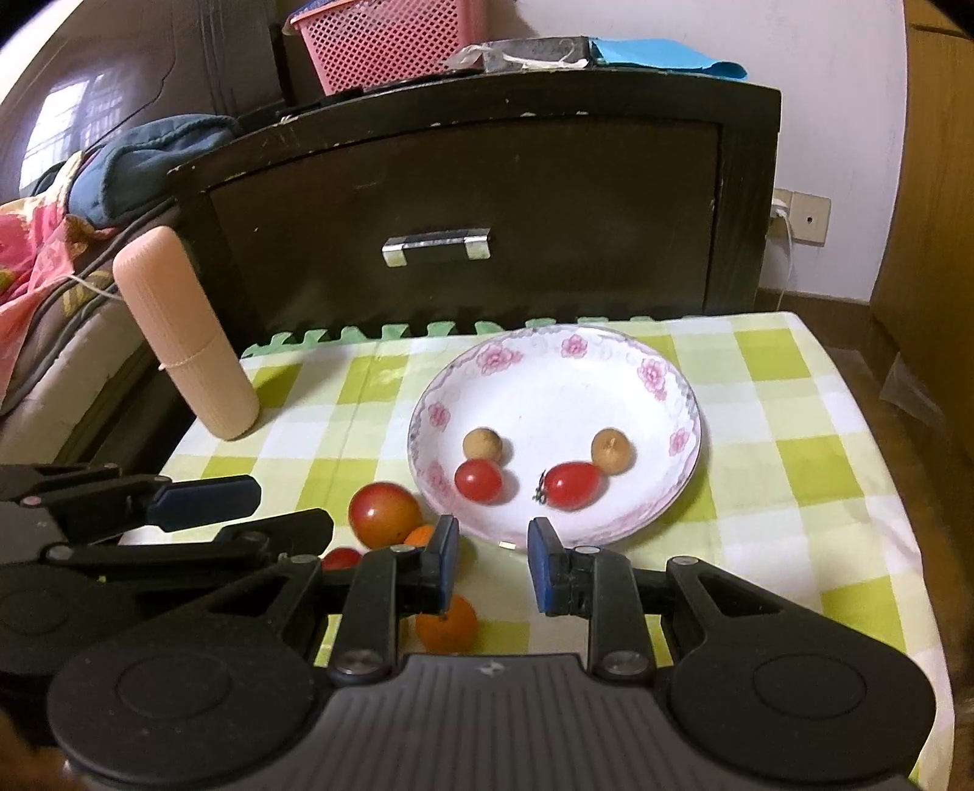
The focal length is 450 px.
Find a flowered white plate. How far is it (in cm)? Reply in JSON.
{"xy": [546, 388], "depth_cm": 33.0}
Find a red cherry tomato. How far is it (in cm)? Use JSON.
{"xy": [478, 479], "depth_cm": 25.9}
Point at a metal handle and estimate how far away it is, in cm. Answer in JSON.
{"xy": [468, 243], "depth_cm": 34.0}
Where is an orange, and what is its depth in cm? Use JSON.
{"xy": [451, 633], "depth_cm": 21.0}
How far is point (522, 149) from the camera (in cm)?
29.3
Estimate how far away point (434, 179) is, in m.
0.320
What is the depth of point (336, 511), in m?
0.294
